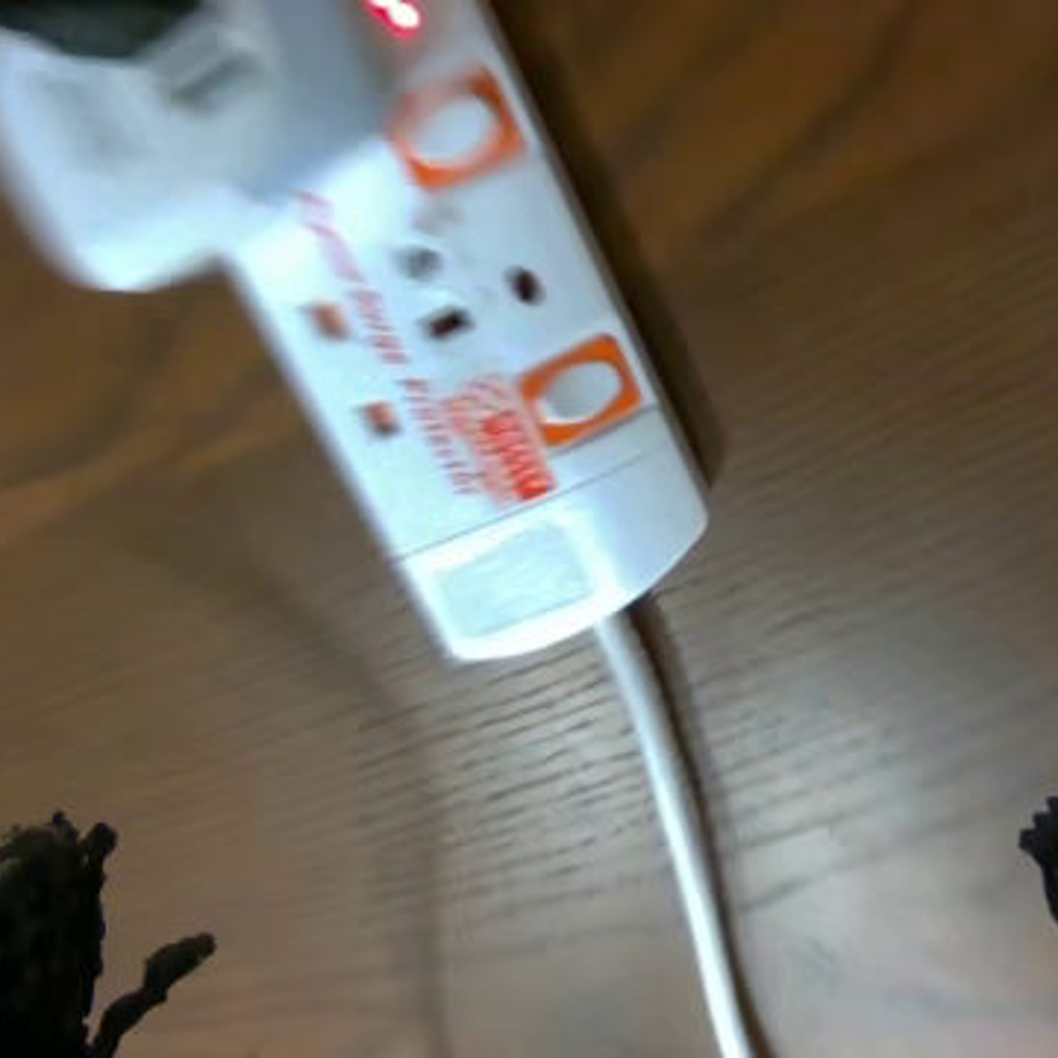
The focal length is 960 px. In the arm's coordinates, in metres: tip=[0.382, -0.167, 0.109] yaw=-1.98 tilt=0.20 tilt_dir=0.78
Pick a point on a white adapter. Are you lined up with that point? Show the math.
White adapter: pixel (315, 151)
Going straight down, the gripper lands at: (639, 512)
Offset right in the image: about -0.050 m
Offset up in the image: about 0.069 m
Image right, in the arm's axes = (cos(yaw), sin(yaw)) = (cos(-1.98), sin(-1.98)) = (-0.398, -0.917)
Image up, in the arm's axes = (-sin(yaw), cos(yaw)) = (0.917, -0.398)
Move = offset right * image right + offset up * image up = -0.050 * (-0.398, -0.917) + 0.069 * (0.917, -0.398) = (0.083, 0.018) m
Goal = tip + move = (0.382, -0.167) + (0.083, 0.018) = (0.465, -0.149) m
Length of the move = sqrt(0.083^2 + 0.018^2) = 0.085 m
Lined up (within 0.02 m)? 0.085 >= 0.02, so no
